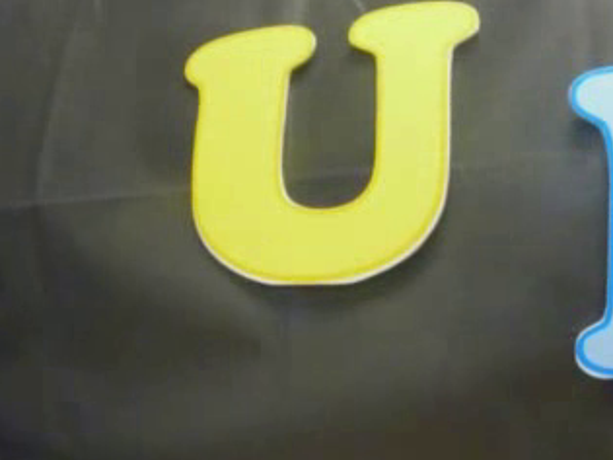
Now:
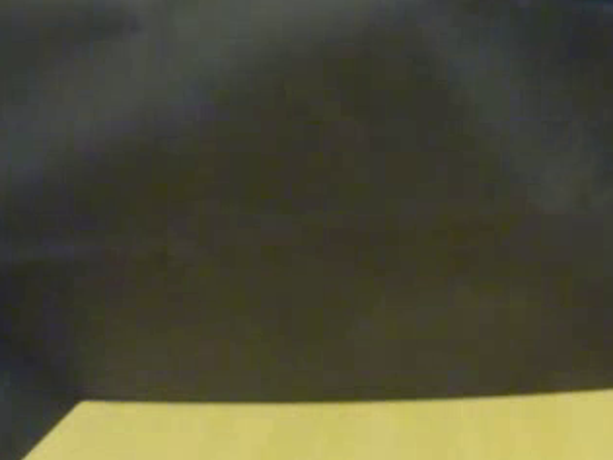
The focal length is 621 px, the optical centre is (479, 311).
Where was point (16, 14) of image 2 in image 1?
[157, 306]
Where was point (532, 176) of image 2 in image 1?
out of view
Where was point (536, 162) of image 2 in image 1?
out of view
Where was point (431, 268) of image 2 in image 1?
out of view
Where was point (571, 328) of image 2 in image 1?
out of view
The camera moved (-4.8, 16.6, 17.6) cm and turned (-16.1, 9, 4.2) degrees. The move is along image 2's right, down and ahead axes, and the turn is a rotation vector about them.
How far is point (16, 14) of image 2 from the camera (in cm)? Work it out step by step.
In image 1: (157, 306)
Lens distortion: too large to triangulate
Depth ~ 40.0 cm
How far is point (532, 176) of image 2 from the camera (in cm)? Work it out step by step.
In image 1: out of view, so can't triangulate
Depth ~ 48.6 cm
